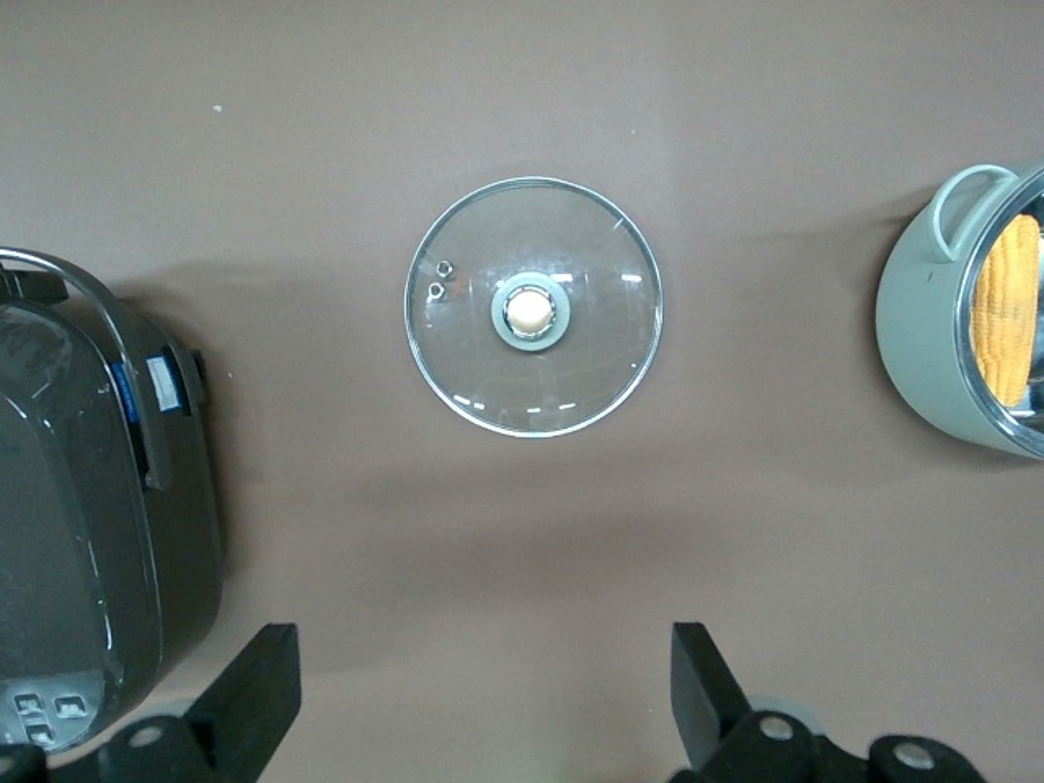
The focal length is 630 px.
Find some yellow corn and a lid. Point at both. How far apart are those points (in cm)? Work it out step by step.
Yellow corn: at (1008, 278), depth ≈ 49.9 cm
Lid: at (534, 300), depth ≈ 54.1 cm
Gap across the image ≈ 37.8 cm
Depth gap = 54.1 - 49.9 = 4.2 cm
Straight-line distance = sqrt(gap across the image^2 + depth gap^2) = sqrt(37.8^2 + 4.2^2) = 38.0 cm
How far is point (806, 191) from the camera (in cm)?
57.0
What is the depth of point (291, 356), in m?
0.600
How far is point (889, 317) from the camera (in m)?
0.541
